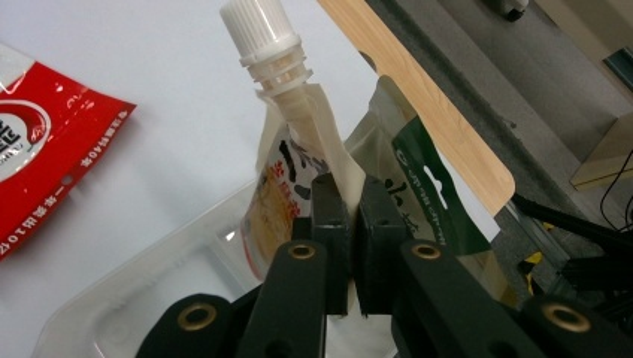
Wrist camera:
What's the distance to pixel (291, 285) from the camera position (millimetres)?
I'd say 59 millimetres.
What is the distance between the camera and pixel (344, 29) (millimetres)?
421 millimetres.
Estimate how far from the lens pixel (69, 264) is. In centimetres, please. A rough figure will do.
About 24 centimetres from the camera.
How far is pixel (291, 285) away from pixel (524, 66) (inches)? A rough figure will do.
The distance is about 70 inches.
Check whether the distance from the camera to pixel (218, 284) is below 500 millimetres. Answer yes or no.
Yes.
